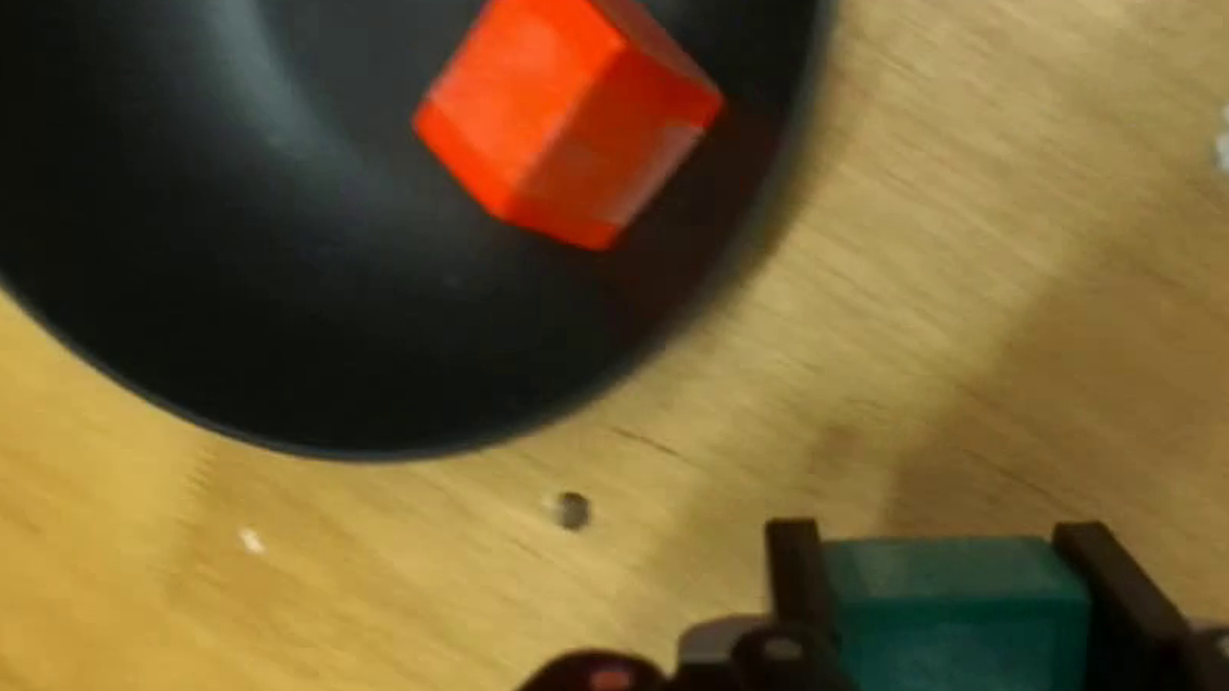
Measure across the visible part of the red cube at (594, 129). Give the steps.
Physical size: about 4.5 cm
Edge pixels: (471, 31), (663, 185)
Size in pixels = sqrt((663 - 471)^2 + (185 - 31)^2) = 246 px
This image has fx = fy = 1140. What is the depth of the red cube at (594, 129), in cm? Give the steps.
Depth = focal length * physical size / size in pixels = 1140 * 4.5 / 246 = 20.9 cm
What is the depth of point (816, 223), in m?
0.237
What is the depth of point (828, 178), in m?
0.233
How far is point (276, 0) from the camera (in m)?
0.242
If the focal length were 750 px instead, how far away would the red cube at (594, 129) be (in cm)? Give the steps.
Depth = focal length * physical size / size in pixels = 750 * 4.5 / 246 = 13.7 cm
